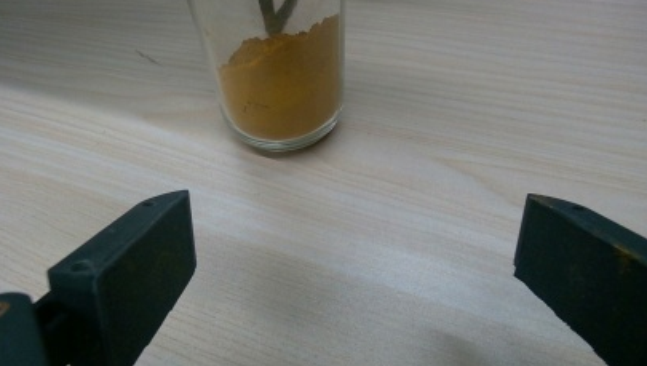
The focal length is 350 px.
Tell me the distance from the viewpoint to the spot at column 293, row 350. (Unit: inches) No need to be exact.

6

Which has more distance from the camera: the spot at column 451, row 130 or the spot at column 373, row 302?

spot at column 451, row 130

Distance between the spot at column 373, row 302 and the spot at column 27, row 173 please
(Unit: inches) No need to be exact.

9

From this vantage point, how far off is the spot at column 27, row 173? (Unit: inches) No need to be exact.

9

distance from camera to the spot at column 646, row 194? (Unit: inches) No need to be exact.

8

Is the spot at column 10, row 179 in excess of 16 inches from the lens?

Nope.

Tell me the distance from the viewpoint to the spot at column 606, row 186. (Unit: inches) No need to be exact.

8

